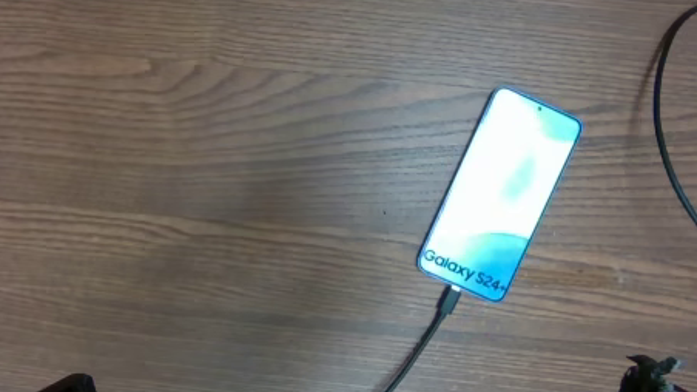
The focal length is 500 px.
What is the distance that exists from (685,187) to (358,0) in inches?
11.86

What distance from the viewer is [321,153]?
40.1cm

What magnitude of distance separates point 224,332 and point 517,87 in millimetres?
305

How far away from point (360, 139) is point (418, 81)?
0.07 meters

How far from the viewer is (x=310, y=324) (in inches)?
15.74

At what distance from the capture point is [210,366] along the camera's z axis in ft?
1.31

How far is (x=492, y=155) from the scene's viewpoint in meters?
0.39

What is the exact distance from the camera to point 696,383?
1.324ft

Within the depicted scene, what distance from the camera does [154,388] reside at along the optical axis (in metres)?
0.40

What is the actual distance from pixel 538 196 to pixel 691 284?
5.86 inches

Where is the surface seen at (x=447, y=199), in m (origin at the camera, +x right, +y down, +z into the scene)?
(0.078, 0.003, 0.394)

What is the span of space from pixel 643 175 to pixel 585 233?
0.217ft

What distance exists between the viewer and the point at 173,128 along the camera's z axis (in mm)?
399

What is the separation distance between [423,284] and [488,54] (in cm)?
18.9

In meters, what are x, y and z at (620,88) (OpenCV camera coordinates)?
(0.216, -0.085, 0.404)

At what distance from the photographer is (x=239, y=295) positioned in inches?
15.71

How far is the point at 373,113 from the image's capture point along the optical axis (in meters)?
0.40

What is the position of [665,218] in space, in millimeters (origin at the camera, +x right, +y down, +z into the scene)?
(256, 18, 404)
